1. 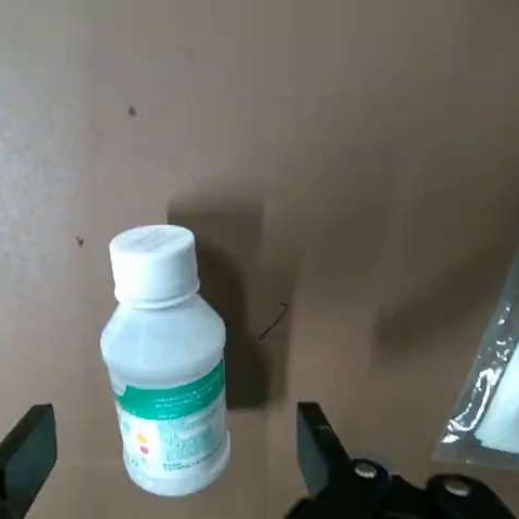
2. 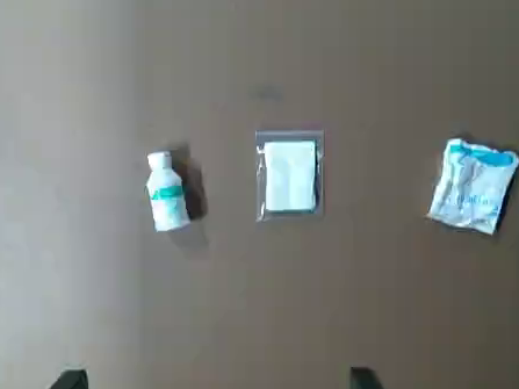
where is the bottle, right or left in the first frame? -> left
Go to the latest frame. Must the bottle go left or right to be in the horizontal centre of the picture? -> right
